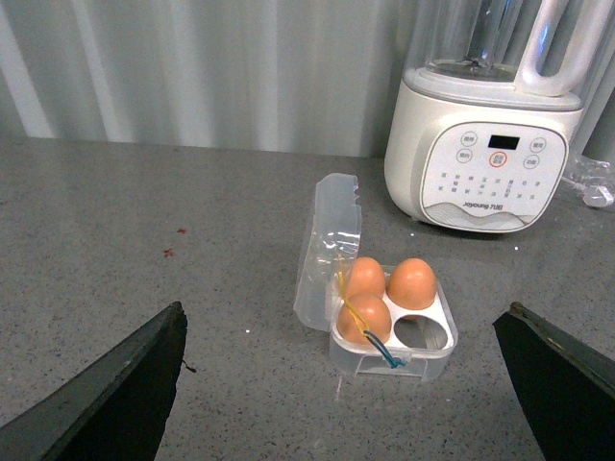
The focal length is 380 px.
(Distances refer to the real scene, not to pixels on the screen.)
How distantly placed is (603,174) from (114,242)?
0.72 meters

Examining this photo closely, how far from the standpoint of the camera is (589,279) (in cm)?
43.0

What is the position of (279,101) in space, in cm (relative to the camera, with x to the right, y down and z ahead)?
(-4.8, -23.3, 66.2)

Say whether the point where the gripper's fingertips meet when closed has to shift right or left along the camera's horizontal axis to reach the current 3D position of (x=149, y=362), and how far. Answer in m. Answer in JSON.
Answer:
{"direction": "left", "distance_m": 0.041}

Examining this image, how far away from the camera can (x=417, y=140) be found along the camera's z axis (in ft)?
1.44

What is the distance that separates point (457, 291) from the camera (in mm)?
402

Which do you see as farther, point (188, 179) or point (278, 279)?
point (188, 179)

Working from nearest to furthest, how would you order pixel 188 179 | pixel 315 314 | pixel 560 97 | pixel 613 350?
pixel 315 314, pixel 613 350, pixel 560 97, pixel 188 179

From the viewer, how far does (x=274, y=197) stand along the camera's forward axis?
566 mm

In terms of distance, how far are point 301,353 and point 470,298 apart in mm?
191

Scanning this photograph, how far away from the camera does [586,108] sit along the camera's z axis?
590 mm

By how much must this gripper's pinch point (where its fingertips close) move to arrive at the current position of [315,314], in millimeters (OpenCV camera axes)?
(-3, 31, 156)

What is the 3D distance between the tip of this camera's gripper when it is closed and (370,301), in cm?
19.2

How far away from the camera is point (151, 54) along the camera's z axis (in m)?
0.64

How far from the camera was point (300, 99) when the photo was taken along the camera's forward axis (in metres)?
0.66

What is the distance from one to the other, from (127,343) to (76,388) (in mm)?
14

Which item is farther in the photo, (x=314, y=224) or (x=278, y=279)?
(x=278, y=279)

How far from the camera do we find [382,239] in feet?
1.57

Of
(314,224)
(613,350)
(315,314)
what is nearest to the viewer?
(314,224)

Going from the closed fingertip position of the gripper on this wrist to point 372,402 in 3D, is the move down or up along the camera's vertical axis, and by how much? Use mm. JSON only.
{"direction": "down", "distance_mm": 102}

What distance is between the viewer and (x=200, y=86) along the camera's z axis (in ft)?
2.16

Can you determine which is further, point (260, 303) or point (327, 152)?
point (327, 152)

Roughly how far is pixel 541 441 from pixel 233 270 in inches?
13.84

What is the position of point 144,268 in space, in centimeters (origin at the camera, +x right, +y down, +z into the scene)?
(-17.3, 3.4, 40.7)

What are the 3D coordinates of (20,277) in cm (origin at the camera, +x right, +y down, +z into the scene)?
(-29.2, 4.2, 38.7)

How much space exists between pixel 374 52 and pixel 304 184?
9.53 inches

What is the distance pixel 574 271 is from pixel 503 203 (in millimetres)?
118
